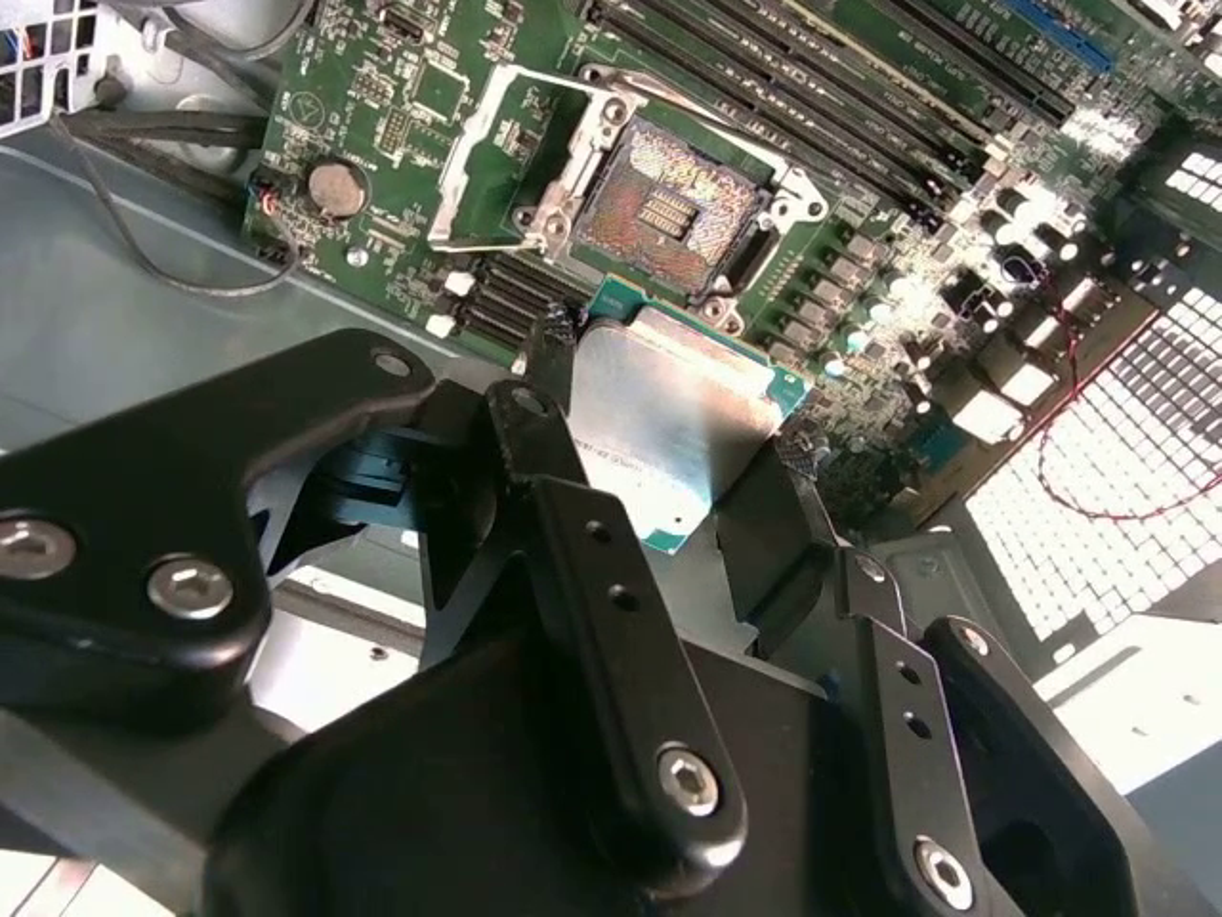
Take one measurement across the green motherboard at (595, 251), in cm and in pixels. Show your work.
Real size ≈ 29.6 cm
Edge pixels: (302, 251), (1075, 251)
Size in the image = 1075 - 302 = 773 px
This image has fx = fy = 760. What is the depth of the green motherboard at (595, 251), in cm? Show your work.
Distance = focal length × real size / size in the image = 760 × 29.6 / 773 = 29.1 cm
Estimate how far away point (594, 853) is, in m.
0.063
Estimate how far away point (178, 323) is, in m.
0.250
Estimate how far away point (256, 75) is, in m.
0.275
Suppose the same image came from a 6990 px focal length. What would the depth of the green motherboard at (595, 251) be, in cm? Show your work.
Distance = focal length × real size / size in the image = 6990 × 29.6 / 773 = 267.7 cm
